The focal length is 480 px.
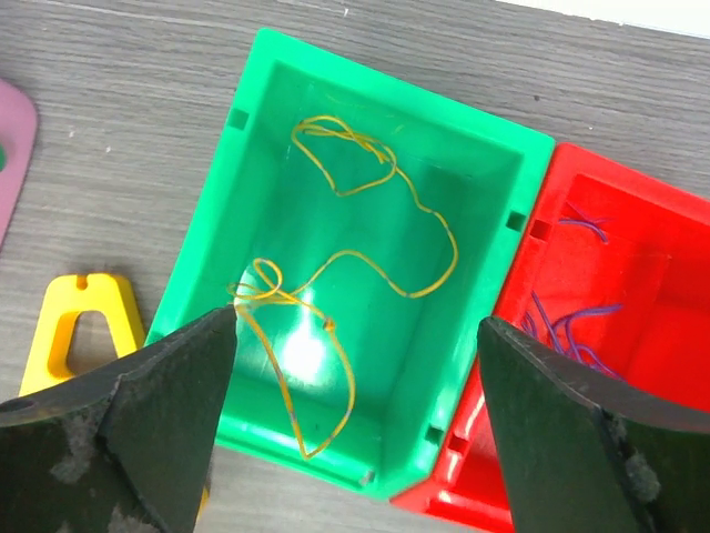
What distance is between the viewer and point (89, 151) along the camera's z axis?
0.841 feet

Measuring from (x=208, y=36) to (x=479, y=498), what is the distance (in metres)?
0.270

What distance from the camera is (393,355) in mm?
263

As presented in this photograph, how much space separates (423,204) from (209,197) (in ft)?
0.393

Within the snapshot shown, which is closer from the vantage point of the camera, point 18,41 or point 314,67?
point 314,67

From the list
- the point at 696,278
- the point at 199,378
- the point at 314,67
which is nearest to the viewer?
the point at 199,378

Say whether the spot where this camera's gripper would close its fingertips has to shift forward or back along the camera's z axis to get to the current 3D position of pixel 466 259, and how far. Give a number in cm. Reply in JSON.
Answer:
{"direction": "forward", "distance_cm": 6.5}

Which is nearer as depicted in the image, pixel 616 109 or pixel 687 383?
pixel 687 383

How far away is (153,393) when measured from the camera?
0.093 m

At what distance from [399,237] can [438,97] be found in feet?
0.299

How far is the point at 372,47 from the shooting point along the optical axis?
10.09 inches

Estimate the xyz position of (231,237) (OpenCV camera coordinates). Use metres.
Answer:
(-0.053, -0.013, 0.208)

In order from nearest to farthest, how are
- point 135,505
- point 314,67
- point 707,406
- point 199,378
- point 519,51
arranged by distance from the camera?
point 135,505 < point 199,378 < point 314,67 < point 707,406 < point 519,51

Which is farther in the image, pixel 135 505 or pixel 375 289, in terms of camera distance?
pixel 375 289

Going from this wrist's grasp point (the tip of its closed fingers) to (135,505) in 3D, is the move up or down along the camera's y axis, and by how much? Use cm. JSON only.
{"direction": "down", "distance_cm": 2.5}

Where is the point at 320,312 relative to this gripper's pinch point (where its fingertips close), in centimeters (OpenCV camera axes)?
(-1.9, 0.7, 11.0)

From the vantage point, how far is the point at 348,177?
0.258 metres

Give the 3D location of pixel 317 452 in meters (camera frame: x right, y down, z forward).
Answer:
(-0.017, 0.086, 0.220)

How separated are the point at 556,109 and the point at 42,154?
277 millimetres

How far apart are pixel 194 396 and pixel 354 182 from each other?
167 millimetres

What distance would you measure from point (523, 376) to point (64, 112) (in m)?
0.264

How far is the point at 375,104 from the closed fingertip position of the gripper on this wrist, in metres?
0.091

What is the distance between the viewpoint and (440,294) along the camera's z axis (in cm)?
23.6

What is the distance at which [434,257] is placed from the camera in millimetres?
261

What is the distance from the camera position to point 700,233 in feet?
0.652

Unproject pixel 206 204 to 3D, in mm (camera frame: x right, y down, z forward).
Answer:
(-56, -23, 182)

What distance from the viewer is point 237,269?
241 millimetres
